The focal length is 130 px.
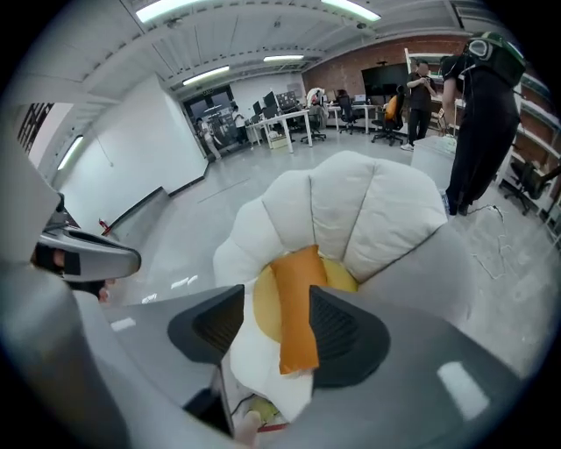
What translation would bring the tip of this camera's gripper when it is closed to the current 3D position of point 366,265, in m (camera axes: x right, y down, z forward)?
(0.272, 0.077, 0.236)

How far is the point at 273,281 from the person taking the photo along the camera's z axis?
0.476 meters

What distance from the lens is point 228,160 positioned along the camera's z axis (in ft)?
11.617

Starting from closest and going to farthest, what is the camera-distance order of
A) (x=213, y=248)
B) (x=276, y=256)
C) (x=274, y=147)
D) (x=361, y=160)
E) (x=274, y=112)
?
(x=361, y=160)
(x=276, y=256)
(x=213, y=248)
(x=274, y=112)
(x=274, y=147)

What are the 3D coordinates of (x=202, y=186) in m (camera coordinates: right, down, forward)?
(-1.605, -0.745, 2.514)

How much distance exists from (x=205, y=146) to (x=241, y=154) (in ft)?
5.208

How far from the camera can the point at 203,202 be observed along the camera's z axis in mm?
1874

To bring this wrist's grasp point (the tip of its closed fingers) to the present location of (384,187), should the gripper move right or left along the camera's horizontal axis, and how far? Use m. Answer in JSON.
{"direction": "right", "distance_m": 0.285}

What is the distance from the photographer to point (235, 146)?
446.9 centimetres

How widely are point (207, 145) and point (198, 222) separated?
3846 mm

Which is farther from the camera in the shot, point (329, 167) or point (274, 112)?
point (274, 112)

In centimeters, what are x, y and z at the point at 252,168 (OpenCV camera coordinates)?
(-49.6, -99.8, 236.9)

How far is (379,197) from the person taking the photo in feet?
0.975

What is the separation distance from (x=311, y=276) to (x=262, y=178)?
1.776m

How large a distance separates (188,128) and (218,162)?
1.372 m

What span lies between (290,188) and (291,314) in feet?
1.422

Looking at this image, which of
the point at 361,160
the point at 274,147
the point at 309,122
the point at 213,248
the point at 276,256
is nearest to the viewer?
the point at 361,160

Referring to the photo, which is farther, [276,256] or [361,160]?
[276,256]

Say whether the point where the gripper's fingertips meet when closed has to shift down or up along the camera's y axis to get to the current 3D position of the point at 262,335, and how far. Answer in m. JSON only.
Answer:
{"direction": "down", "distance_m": 0.332}

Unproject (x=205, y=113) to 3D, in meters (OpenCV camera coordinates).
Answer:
(-2.494, -3.712, 3.441)

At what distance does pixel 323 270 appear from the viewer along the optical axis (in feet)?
1.228

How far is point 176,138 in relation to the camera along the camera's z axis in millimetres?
2230

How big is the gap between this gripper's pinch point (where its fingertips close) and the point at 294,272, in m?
0.300

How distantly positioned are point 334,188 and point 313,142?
3.037m

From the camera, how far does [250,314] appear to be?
427 mm

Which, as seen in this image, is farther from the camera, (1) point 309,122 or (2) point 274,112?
(1) point 309,122

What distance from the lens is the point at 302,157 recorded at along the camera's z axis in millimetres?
2174
